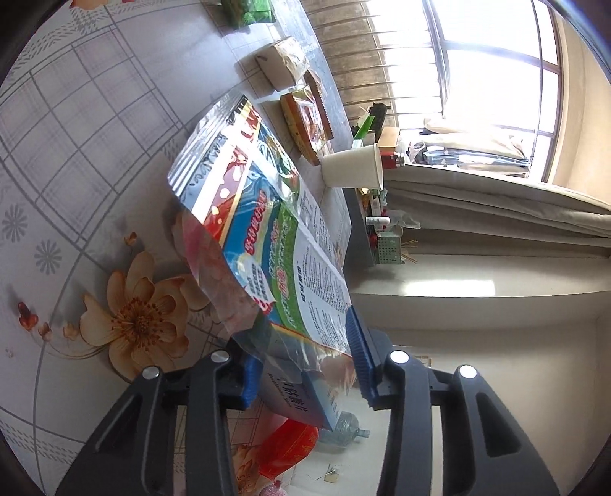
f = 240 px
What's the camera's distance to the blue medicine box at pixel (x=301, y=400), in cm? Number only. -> 16.3
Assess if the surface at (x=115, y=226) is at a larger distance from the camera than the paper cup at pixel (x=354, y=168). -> no
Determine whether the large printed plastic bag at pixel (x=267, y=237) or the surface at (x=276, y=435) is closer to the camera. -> large printed plastic bag at pixel (x=267, y=237)
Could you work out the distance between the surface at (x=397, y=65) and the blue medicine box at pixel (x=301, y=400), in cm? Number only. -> 204.6
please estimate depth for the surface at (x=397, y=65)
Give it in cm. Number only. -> 124.6
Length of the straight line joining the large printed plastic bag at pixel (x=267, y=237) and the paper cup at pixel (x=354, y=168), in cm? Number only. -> 24.2
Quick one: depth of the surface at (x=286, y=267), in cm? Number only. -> 12.8
